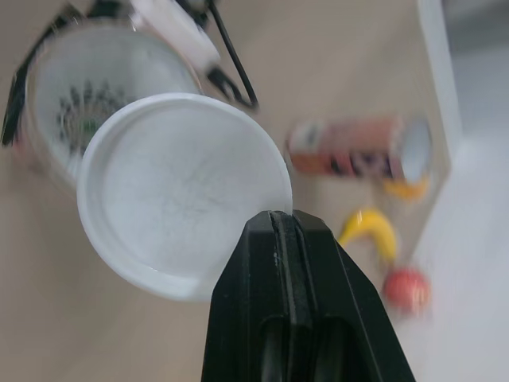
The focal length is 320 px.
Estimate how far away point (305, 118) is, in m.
0.394
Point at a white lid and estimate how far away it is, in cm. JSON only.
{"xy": [179, 169], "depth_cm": 10.7}
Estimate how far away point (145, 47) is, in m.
0.157
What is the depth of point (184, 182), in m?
0.109
